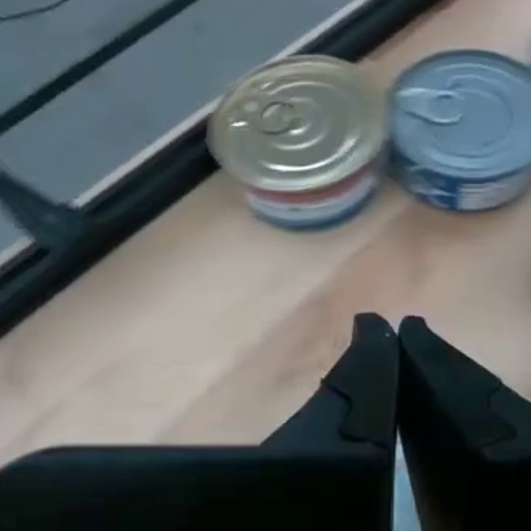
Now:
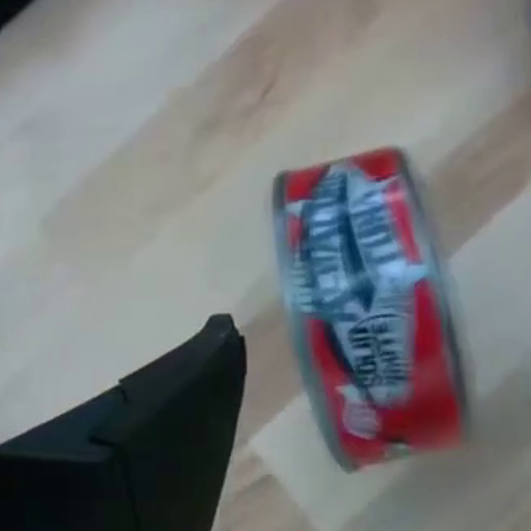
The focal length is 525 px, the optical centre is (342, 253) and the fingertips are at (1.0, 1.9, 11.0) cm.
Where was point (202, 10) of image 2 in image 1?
[270, 270]
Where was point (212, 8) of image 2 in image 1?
[277, 269]
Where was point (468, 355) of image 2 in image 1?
out of view
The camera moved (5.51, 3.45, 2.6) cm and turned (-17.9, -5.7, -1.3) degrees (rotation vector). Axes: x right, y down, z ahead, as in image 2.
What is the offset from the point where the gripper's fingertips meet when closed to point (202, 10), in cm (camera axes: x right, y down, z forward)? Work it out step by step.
Same point in image 1: (270, 270)
Lens distortion: small
Corrected for the turn = (270, 270) rotated by (17.9, 5.7, 1.3) degrees = (323, 101)
Parallax in x = 323 - 202 = 121 px
Pixels from centre = 323 - 342 = -19 px
Depth = (focal length * move right - pixels from centre * move ahead) / parallax = (525 * 5.51 - (-19) * 2.6) / 121 = (2892.75 - (-49.4)) / 121 = 2942.15 / 121 = 24.3 cm
Right of the camera ≈ -6.5 cm
Down from the camera ≈ -11.4 cm
From the fingertips = (right, down, depth) - fingertips = (-6.5, -11.4, 24.3) - (1.0, 1.9, 11.0) = (-7.5, -13.3, 13.3) cm
Between the fingers? no
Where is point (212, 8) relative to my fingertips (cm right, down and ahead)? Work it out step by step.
Same point in image 1: (277, 269)
Lens distortion: small
Corrected for the turn = (277, 269) rotated by (17.9, 5.7, 1.3) degrees = (330, 100)
Parallax in x = 330 - 212 = 118 px
Pixels from centre = 330 - 342 = -12 px
Depth = (focal length * move right - pixels from centre * move ahead) / parallax = (525 * 5.51 - (-12) * 2.6) / 118 = (2892.75 - (-31.2)) / 118 = 2923.95 / 118 = 24.8 cm
Right of the camera = (x - centre x) * depth / focal length = (212 - 342) * 24.8 / 525 = -6.1 cm
Down from the camera = (y - centre y) * depth / focal length = (8 - 253) * 24.8 / 525 = -11.6 cm
From the fingertips = (right, down, depth) - fingertips = (-6.1, -11.6, 24.8) - (1.0, 1.9, 11.0) = (-7.1, -13.5, 13.8) cm
Between the fingers? no
